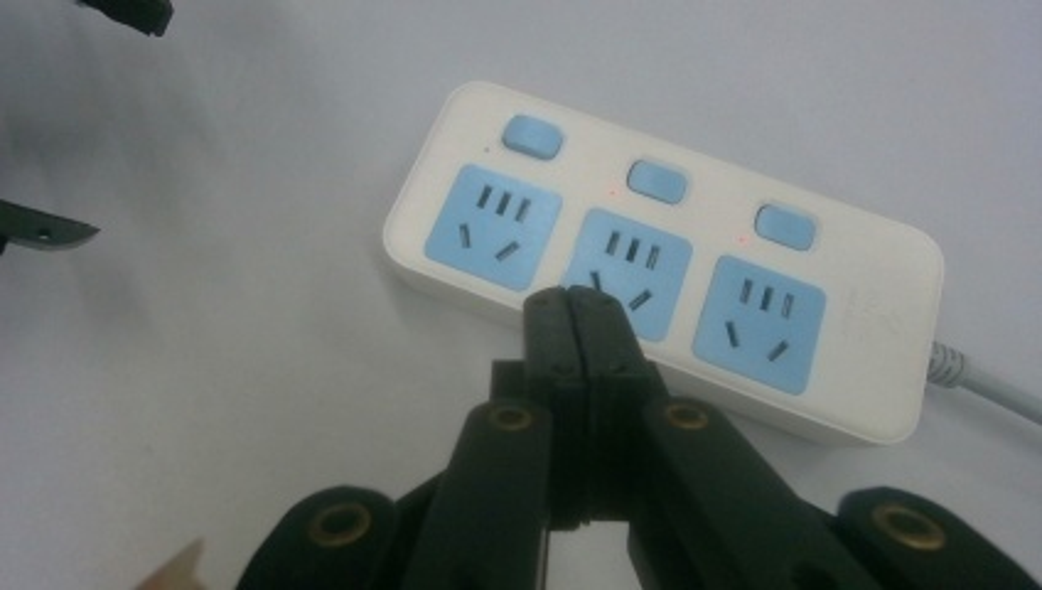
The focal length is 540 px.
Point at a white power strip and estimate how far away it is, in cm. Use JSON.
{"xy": [775, 288], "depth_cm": 16.1}
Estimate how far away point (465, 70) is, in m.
0.21
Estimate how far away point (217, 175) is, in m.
0.20
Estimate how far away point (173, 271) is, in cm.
18.9
